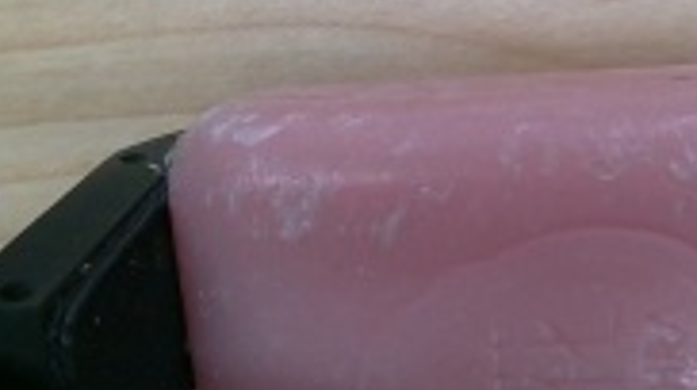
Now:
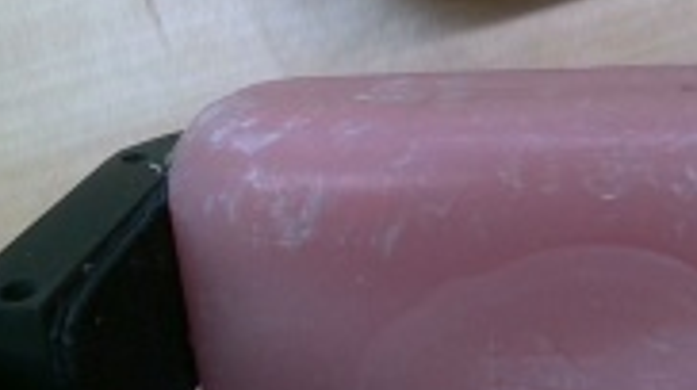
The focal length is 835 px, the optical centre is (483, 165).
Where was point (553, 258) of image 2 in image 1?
moved
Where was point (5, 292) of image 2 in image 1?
on the gripper
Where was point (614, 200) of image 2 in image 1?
moved
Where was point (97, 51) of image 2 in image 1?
out of view
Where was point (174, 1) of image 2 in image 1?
out of view
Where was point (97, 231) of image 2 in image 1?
on the gripper
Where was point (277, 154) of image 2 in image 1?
moved
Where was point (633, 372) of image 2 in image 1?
moved
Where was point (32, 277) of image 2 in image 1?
on the gripper
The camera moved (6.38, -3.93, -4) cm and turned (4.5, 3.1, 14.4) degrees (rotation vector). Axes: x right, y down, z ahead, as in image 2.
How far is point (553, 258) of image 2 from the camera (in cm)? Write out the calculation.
Same point in image 1: it moved, so can't triangulate
Depth ≈ 7.3 cm
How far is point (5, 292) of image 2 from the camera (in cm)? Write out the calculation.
Same point in image 1: it moves with the camera, so can't triangulate
Depth ≈ 6.7 cm
